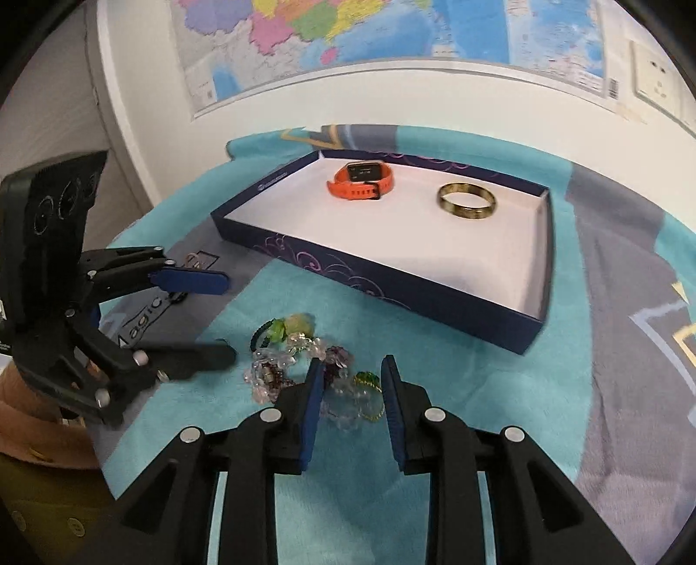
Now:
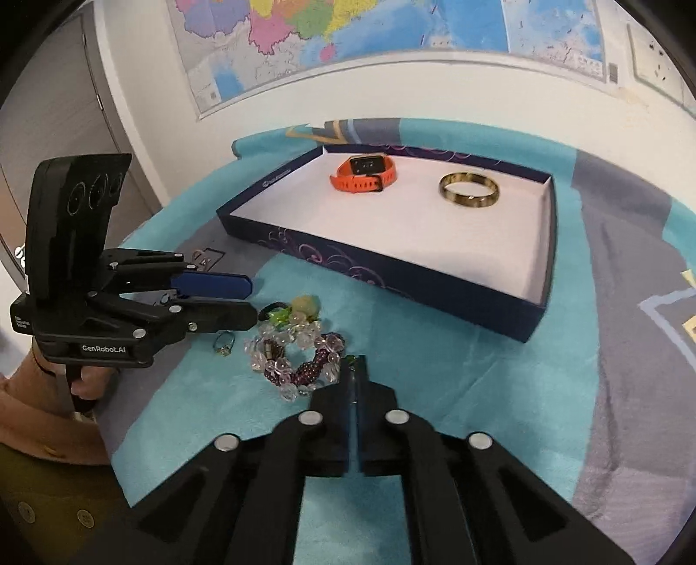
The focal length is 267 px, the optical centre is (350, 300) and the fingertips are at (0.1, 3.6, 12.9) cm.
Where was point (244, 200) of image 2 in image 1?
[239, 203]
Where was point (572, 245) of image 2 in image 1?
[566, 258]
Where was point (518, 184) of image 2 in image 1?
[515, 196]
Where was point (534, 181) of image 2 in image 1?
[531, 194]
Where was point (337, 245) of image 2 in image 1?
[336, 253]
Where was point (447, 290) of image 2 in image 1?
[446, 302]
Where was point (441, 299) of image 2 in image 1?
[441, 312]
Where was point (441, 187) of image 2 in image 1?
[439, 197]
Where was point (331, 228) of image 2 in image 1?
[328, 235]
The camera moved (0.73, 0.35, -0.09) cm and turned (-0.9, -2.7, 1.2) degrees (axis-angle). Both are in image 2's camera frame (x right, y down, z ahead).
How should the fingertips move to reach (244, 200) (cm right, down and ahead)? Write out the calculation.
Match in image 1: (239, 203)
Lens distortion: too large to triangulate
Depth by eye ≈ 26.8 cm
Right of the camera ≈ -11.9 cm
Down from the camera ≈ -11.2 cm
From the fingertips = (right, down, depth) - fingertips = (-11.9, -11.2, 26.8) - (0.1, 3.6, 12.9) = (-12.0, -14.8, 13.9) cm
Between the fingers? no
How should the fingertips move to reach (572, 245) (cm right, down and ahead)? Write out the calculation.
Match in image 1: (566, 258)
Lens distortion: too large to triangulate
Depth by eye ≈ 16.0 cm
Right of the camera ≈ 18.3 cm
Down from the camera ≈ -4.5 cm
From the fingertips = (right, down, depth) - fingertips = (18.3, -4.5, 16.0) - (0.1, 3.6, 12.9) = (18.2, -8.1, 3.1) cm
Between the fingers? no
